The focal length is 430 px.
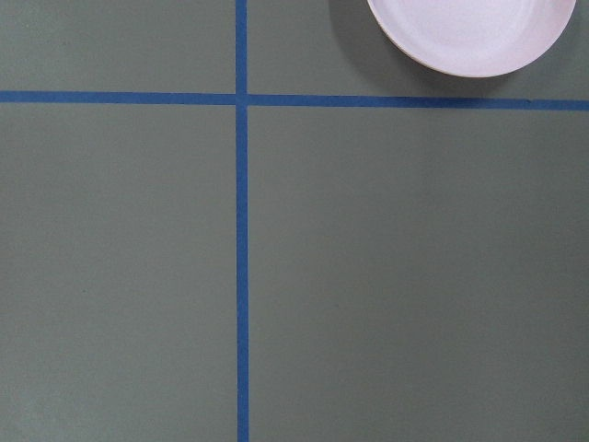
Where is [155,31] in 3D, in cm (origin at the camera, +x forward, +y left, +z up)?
(37.7, 12.2, 16.9)

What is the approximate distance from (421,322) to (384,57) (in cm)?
24.5

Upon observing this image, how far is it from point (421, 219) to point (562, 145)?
0.155 m

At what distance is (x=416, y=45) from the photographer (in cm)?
38.3

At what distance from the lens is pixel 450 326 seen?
394 mm

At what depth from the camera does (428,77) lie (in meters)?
0.394

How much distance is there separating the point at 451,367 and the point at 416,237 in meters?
0.125

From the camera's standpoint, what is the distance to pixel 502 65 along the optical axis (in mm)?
374

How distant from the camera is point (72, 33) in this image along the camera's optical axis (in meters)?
0.372

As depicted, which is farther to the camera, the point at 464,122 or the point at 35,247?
the point at 464,122

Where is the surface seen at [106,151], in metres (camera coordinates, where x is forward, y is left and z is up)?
(0.373, 0.164, 0.062)

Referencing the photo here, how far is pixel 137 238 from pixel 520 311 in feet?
1.169

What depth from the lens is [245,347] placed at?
0.380m

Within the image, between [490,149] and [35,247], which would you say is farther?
[490,149]

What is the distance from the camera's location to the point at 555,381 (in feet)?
1.314

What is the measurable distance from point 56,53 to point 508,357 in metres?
0.490

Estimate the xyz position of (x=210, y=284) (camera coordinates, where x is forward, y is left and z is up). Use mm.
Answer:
(378, 75, -54)

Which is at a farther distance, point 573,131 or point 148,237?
point 573,131

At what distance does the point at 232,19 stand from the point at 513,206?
0.309 m

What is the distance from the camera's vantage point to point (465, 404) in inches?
15.51

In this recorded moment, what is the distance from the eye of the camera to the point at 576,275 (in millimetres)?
403
